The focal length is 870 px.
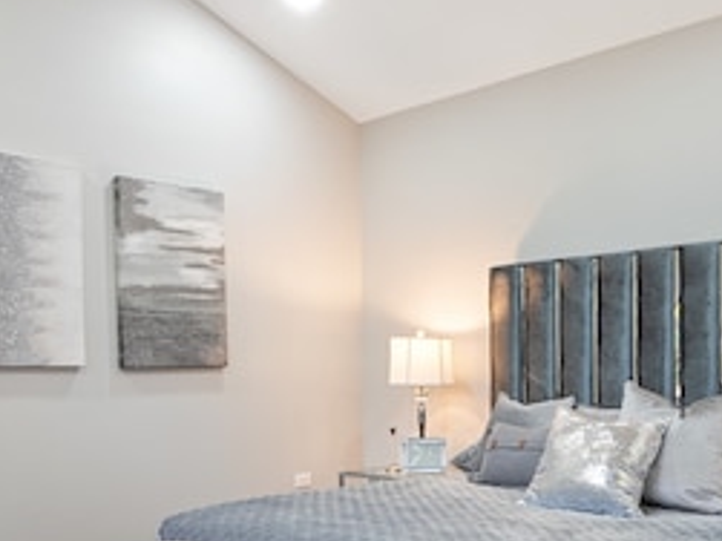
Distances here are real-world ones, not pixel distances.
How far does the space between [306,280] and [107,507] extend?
5.69ft

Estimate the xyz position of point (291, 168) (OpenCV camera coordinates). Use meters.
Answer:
(-0.38, -0.55, 5.09)

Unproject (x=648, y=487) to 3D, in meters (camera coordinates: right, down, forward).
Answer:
(1.03, 0.78, 2.99)

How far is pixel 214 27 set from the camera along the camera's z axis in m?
4.80

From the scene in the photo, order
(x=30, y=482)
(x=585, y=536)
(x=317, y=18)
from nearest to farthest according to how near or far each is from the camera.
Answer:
(x=585, y=536) → (x=30, y=482) → (x=317, y=18)

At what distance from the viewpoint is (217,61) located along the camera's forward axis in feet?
15.7

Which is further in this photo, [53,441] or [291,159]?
[291,159]

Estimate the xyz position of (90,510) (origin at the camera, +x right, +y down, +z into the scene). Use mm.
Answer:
(-1267, 1135, 3994)

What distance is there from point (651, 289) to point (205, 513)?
7.25 feet

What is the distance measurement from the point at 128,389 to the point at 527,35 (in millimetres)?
2562

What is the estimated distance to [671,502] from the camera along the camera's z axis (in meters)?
2.91

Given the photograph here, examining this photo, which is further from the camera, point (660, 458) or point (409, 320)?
point (409, 320)

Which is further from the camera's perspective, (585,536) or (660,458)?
(660,458)

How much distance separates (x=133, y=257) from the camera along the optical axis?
4.26 m

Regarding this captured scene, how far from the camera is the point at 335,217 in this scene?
5302mm

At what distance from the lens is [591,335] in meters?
4.07

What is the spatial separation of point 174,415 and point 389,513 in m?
1.84

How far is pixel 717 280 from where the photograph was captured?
3677mm

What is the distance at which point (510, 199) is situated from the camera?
15.3 ft

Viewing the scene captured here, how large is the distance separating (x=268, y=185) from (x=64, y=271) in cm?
134

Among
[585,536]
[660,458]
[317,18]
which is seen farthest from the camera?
[317,18]

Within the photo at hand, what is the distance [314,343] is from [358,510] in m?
2.23

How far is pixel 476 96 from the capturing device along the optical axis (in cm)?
489
